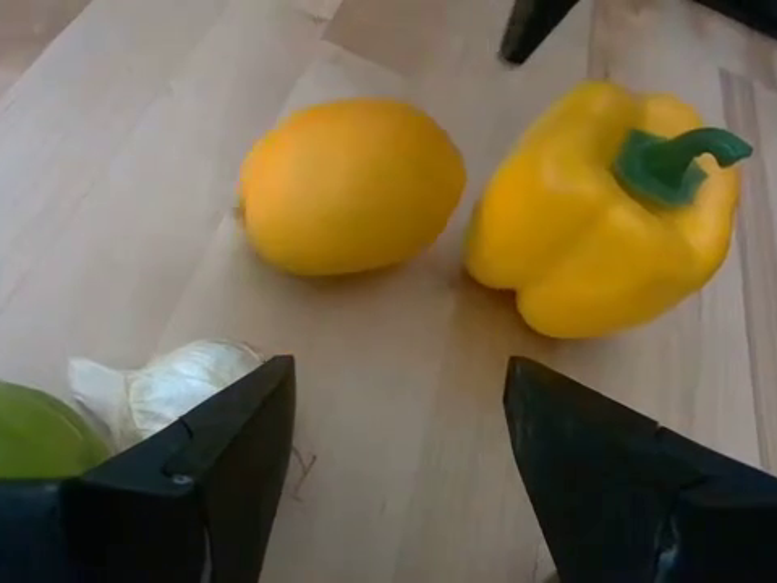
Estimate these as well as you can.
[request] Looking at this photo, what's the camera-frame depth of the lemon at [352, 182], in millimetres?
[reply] 155 millimetres
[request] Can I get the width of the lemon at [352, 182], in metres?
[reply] 0.075 metres
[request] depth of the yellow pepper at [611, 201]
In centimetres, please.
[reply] 15.0 centimetres
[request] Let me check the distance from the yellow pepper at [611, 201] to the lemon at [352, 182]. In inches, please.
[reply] 2.9 inches
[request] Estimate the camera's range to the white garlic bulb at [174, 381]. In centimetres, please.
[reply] 12.6 centimetres
